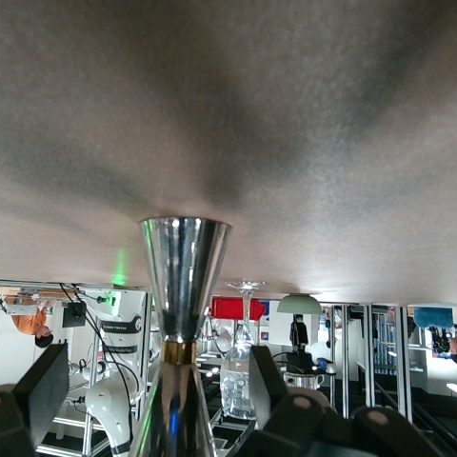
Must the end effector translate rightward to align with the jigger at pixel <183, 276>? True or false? True.
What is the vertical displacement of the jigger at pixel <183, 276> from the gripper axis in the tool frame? Up 1.8 inches.
